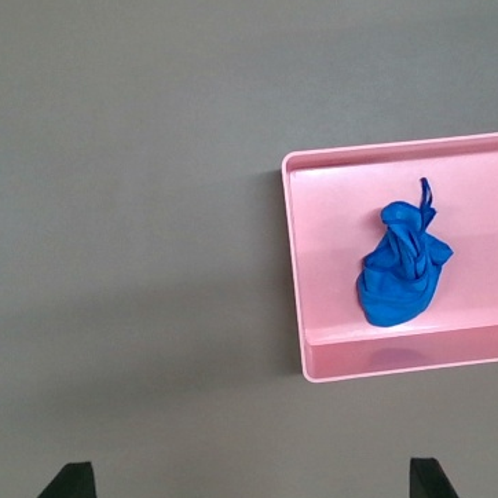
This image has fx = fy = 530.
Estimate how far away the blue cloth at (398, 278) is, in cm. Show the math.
True span ≈ 16.9 cm
Edge pixels: (381, 326), (431, 194)
Apparent span = sqrt((431 - 381)^2 + (326 - 194)^2) = 141 px
Depth = focal length * true span / apparent span = 530 * 16.9 / 141 = 63.5 cm
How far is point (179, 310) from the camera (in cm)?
64.4
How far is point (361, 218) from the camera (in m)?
0.635
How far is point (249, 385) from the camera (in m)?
0.663
